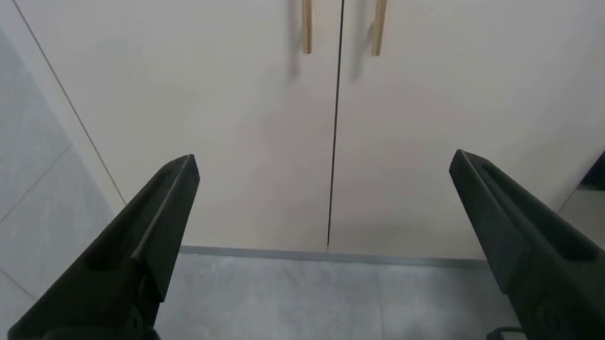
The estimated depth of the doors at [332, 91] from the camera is 45.7 cm.
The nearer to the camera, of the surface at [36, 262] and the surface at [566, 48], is the surface at [566, 48].
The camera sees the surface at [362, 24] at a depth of 39.8 cm.
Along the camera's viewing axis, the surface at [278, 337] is 67.1 cm out.
